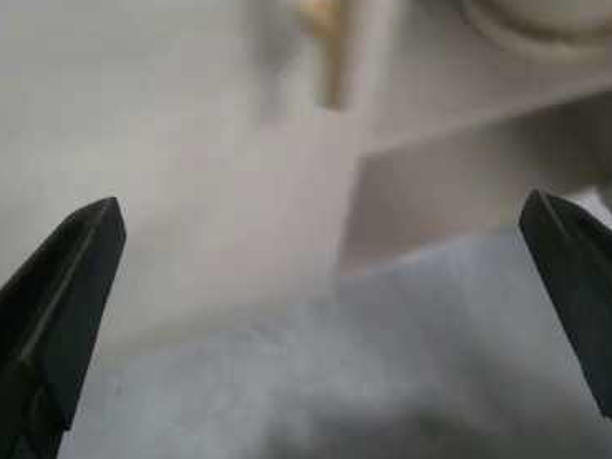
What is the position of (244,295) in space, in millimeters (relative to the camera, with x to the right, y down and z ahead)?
(-60, 65, 531)

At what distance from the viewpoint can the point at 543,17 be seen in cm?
39.0

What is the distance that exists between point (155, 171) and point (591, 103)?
594mm

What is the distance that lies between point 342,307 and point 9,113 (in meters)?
0.60

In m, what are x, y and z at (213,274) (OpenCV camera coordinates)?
(-0.076, 0.036, 0.440)

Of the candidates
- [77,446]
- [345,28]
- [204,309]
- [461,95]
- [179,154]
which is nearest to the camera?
[345,28]

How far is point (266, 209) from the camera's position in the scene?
1.188 ft

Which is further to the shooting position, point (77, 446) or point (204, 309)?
point (77, 446)

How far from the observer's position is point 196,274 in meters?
0.43

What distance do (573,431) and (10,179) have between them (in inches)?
28.51

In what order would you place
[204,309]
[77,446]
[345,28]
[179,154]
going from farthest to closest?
1. [77,446]
2. [204,309]
3. [179,154]
4. [345,28]

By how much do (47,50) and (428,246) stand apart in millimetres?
537

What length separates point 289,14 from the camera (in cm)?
19.9

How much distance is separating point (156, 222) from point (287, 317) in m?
0.45

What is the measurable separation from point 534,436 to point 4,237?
2.202 feet

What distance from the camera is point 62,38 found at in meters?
0.17

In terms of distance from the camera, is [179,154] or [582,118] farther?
[582,118]

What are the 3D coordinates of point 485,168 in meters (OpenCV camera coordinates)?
(0.221, -0.076, 0.684)

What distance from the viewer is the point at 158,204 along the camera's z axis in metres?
0.30

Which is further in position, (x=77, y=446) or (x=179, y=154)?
(x=77, y=446)

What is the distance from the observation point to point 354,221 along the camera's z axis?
2.133 feet

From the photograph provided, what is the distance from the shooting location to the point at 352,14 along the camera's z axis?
191 mm

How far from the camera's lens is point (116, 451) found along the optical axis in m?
0.67
